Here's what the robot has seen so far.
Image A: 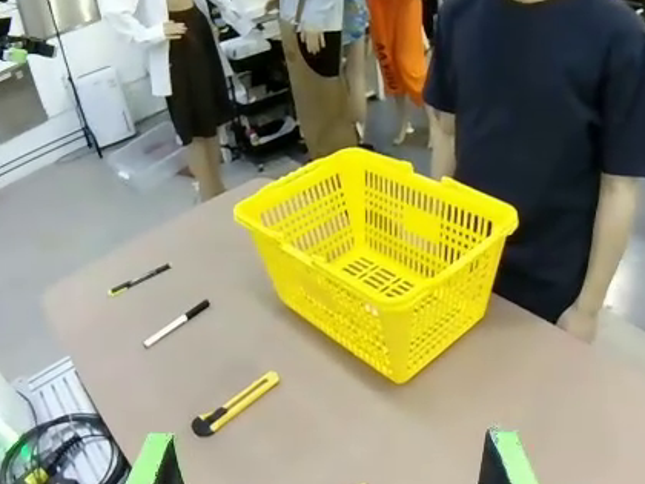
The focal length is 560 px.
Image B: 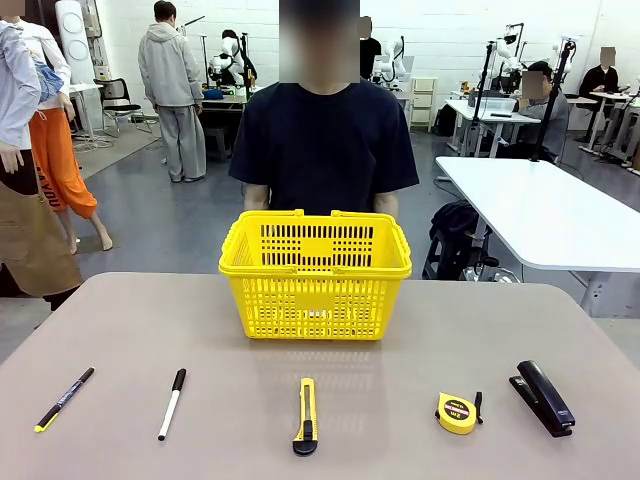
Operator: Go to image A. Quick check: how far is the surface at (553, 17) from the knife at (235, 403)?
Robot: 0.720 m
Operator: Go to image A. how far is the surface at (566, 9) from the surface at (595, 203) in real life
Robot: 0.334 m
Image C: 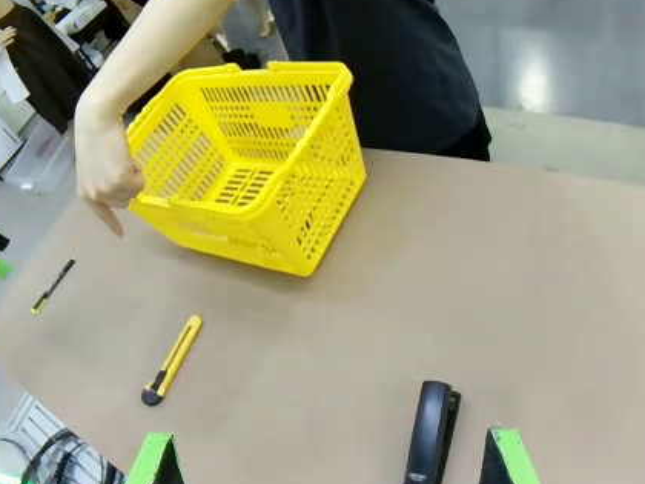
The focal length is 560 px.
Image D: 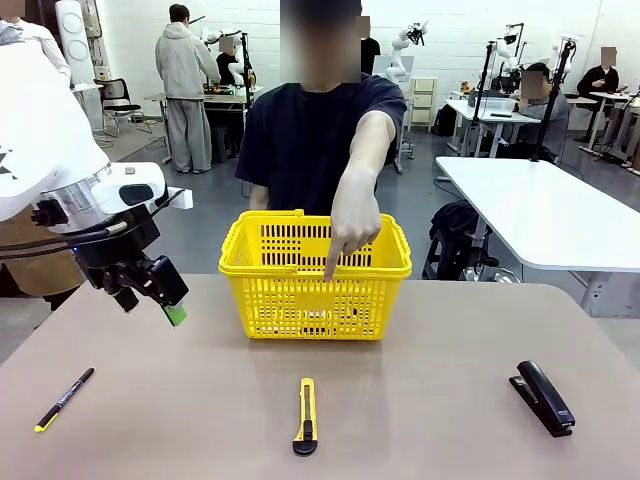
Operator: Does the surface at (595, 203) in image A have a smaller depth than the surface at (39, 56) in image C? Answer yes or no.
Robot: Yes
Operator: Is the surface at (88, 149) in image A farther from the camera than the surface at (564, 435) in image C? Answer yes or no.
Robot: Yes
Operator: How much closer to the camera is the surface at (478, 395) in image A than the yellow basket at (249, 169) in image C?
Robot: 0.236 m
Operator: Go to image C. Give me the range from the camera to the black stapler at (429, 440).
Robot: 0.513 m
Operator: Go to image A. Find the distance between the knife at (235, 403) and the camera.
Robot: 0.749 m
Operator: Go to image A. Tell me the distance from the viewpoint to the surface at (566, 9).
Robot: 0.713 m
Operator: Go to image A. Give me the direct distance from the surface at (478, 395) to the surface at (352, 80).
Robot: 2.302 m
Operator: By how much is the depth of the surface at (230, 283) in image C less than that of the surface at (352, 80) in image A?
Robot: 1.955 m
